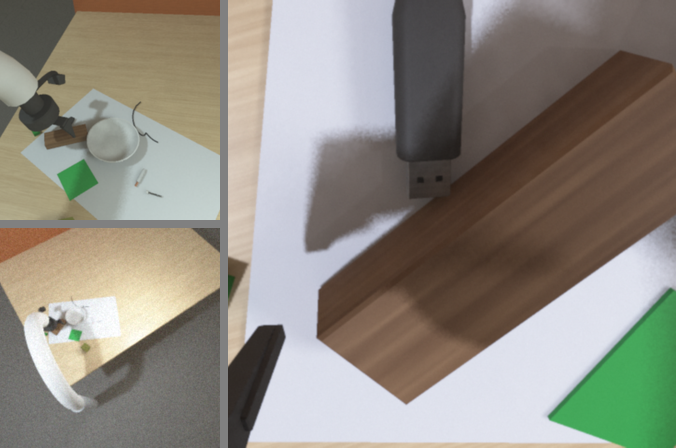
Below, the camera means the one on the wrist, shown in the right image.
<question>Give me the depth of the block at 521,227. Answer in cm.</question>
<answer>12.3 cm.</answer>
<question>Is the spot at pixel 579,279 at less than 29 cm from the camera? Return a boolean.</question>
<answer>True</answer>
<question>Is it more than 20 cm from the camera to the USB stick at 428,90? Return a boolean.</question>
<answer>False</answer>
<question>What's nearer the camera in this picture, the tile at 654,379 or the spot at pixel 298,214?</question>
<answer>The spot at pixel 298,214.</answer>
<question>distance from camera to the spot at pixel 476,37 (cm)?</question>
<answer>12.2 cm.</answer>
